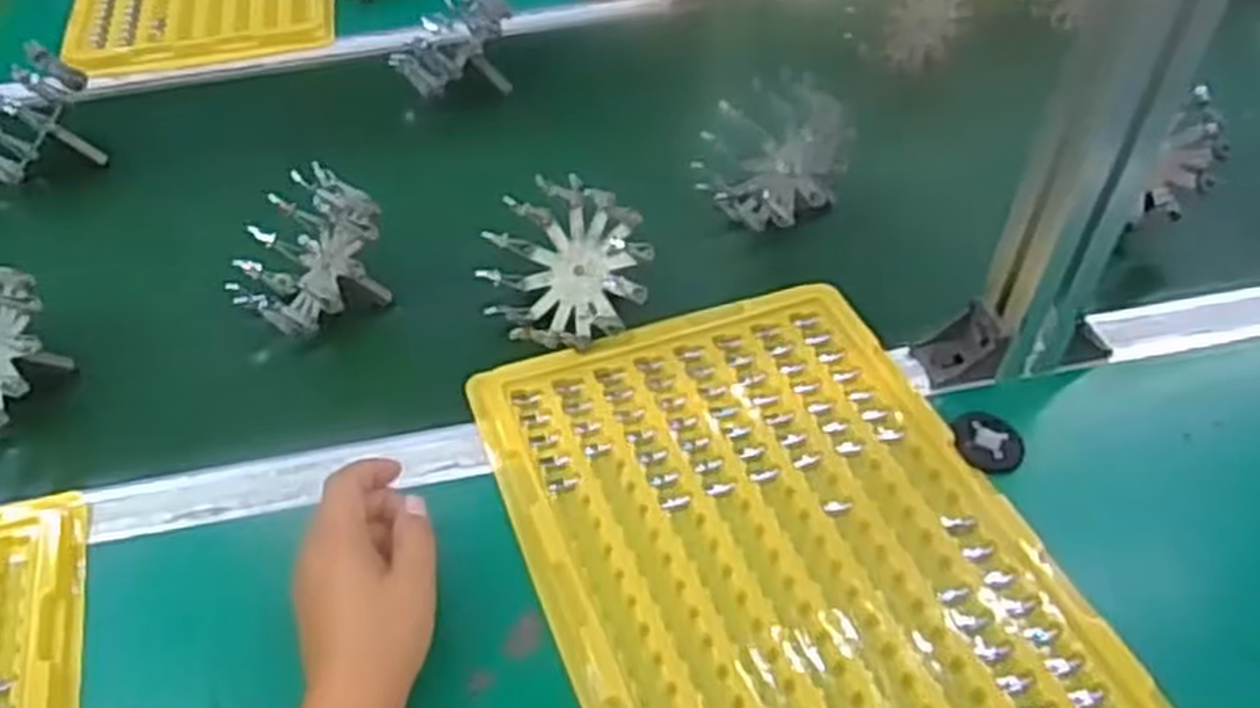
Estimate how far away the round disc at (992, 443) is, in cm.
61.7
